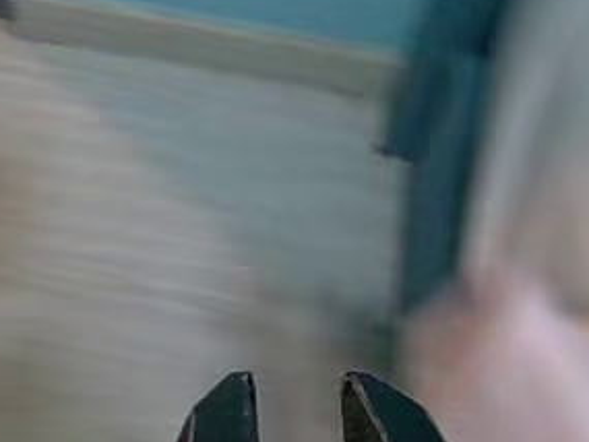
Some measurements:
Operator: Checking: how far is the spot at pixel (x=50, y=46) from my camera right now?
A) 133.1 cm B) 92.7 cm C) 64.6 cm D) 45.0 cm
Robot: B
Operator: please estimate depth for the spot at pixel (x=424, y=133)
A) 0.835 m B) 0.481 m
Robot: A
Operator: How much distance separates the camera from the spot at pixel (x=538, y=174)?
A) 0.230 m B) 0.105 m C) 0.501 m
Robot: C
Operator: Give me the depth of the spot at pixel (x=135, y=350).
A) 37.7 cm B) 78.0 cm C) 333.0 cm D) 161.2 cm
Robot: B
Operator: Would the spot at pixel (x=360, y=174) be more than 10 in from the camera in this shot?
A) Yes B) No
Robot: A
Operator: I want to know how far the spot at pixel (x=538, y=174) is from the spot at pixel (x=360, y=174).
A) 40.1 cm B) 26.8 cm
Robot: A
